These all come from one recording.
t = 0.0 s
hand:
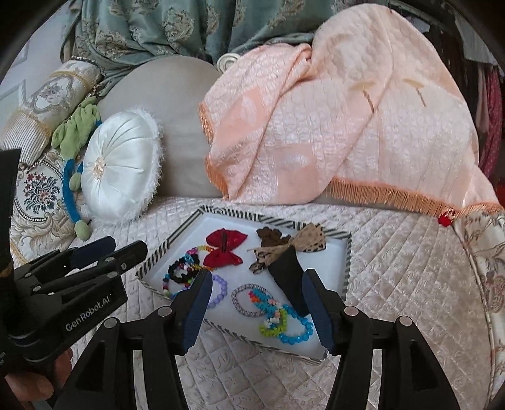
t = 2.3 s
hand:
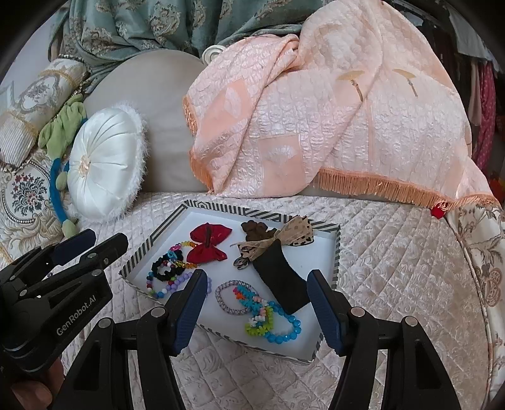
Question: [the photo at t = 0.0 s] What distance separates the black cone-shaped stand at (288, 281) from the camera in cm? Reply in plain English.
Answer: Depth: 27.0 centimeters.

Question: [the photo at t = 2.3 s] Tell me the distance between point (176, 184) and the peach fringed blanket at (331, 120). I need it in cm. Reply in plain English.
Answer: I'd say 47.8 centimeters.

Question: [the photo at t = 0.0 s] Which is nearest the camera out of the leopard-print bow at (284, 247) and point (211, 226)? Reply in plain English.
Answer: The leopard-print bow at (284, 247) is the nearer one.

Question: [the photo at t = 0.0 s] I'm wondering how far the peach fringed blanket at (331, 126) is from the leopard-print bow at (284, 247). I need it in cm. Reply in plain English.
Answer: roughly 27.5 centimeters

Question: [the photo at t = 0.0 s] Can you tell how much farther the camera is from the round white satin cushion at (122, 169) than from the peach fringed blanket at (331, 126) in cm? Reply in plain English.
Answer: It's 8.4 centimeters deeper.

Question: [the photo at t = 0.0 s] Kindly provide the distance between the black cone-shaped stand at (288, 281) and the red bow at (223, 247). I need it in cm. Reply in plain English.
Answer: Somewhere around 13.8 centimeters.

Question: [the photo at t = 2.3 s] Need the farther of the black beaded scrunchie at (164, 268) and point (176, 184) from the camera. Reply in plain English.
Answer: Point (176, 184) lies farther out.

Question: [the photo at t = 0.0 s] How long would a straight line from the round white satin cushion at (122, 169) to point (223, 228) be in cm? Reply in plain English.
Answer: It comes to 34.7 centimeters.

